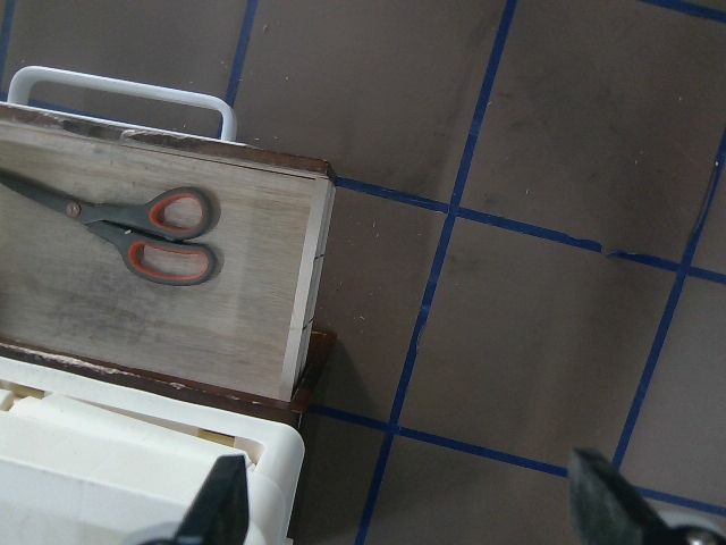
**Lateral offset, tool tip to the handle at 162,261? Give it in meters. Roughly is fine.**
left: 0.18

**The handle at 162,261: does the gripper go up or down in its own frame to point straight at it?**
up

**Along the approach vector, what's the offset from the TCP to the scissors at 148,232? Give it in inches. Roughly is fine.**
10

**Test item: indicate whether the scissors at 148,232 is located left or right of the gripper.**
left

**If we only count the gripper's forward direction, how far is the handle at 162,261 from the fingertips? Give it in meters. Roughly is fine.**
0.26

